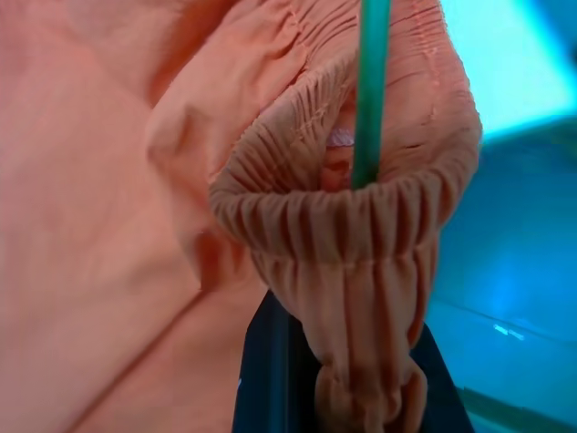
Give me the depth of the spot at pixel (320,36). I'd estimate 96 mm.
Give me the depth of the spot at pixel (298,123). I'd estimate 82 mm.
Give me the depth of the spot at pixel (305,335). I'd estimate 60 mm.
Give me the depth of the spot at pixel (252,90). I'd estimate 101 mm.
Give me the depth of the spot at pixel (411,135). I'd estimate 75 mm.
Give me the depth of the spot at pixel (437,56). I'd estimate 83 mm.
